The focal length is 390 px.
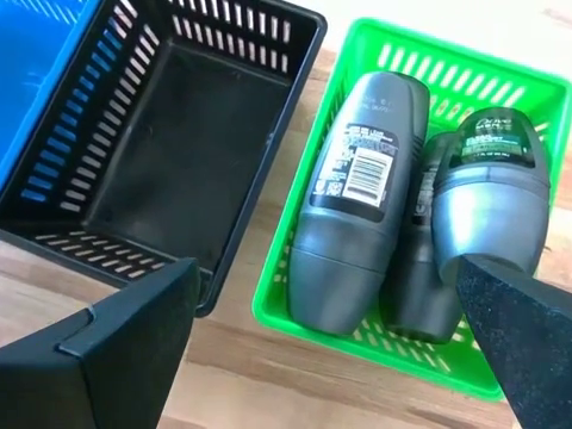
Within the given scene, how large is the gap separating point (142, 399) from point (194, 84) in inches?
8.08

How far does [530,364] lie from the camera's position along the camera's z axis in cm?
7.7

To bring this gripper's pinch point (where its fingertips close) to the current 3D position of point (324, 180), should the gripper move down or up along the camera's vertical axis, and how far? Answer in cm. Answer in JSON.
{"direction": "up", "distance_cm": 3.3}

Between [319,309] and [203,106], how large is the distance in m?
0.147

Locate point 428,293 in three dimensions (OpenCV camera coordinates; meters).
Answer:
(0.066, 0.037, 0.177)

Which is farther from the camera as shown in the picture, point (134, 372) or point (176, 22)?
point (176, 22)

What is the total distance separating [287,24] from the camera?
0.654 feet

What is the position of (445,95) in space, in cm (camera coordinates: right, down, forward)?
(8.9, -6.6, 21.1)

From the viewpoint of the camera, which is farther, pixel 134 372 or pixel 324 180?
pixel 324 180

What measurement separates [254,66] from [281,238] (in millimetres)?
124

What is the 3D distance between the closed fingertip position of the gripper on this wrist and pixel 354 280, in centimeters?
5.2

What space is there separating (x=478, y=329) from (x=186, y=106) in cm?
20.6

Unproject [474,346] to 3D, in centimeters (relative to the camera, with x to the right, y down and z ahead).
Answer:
(9.2, 6.4, 18.4)

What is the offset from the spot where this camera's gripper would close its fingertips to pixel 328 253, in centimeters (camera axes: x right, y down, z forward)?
(0.2, -0.3, 5.0)

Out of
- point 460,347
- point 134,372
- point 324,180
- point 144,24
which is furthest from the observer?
point 144,24

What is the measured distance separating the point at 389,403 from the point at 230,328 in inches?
3.88

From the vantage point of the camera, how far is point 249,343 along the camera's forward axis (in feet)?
0.725

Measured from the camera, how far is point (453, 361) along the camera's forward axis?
17.7 centimetres

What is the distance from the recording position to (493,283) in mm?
88

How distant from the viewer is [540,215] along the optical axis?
141 millimetres

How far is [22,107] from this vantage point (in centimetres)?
24.6

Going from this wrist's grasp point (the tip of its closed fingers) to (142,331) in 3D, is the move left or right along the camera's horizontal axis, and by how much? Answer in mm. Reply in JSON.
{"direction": "left", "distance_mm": 43}

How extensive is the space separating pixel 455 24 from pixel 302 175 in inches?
6.44

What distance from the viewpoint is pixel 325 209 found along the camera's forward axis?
16.1cm

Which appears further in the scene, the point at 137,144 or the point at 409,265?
the point at 137,144

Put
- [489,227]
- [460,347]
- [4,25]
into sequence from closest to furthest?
[489,227], [460,347], [4,25]

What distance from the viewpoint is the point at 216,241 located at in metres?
0.228
